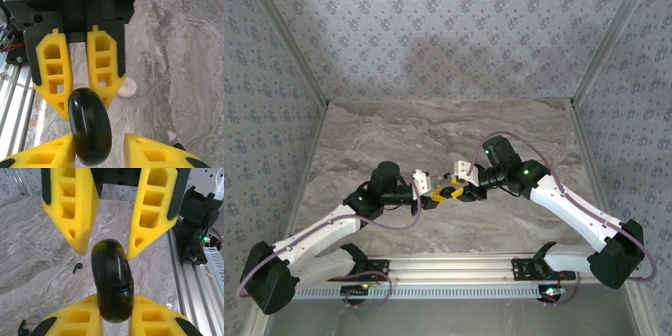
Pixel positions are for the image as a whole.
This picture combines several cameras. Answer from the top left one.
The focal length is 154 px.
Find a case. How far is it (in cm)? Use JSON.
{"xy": [90, 127], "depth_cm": 8.1}
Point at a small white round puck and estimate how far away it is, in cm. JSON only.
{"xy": [127, 88], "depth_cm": 34.0}
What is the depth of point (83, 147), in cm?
8.2
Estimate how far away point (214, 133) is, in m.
0.319
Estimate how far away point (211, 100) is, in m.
0.356
